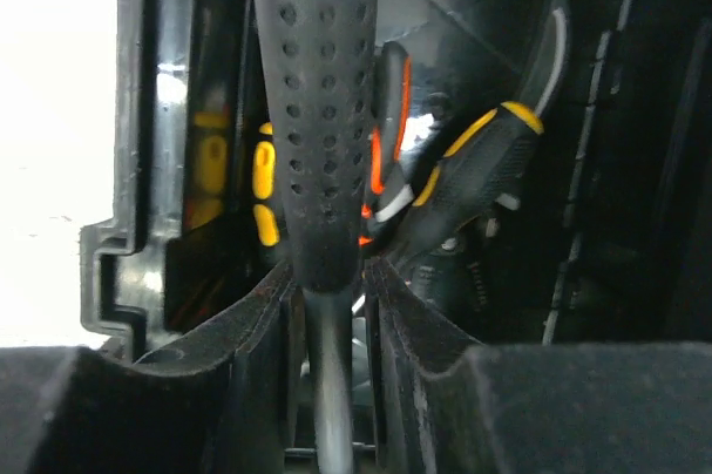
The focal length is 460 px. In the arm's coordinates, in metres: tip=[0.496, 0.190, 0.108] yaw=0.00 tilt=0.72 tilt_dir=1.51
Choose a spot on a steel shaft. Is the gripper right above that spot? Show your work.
Steel shaft: pixel (330, 373)
Going straight down, the gripper lands at: (336, 266)
Offset right in the image ≈ -0.003 m
Offset up in the image ≈ -0.020 m
Image right, in the arm's axes = (cos(yaw), sin(yaw)) = (cos(0.00), sin(0.00)) = (1.000, 0.000)
Image up, in the arm's axes = (-sin(yaw), cos(yaw)) = (0.000, 1.000)
Move = offset right × image right + offset up × image up = -0.003 × (1.000, 0.000) + (-0.020) × (0.000, 1.000) = (-0.003, -0.020) m
Goal = tip + move = (0.496, 0.190) + (-0.003, -0.020) = (0.493, 0.170) m
Distance to move = √((-0.003)² + (-0.020)²) = 0.02022 m
Lined up (within 0.02 m)? 0.02022 ≥ 0.02, so no
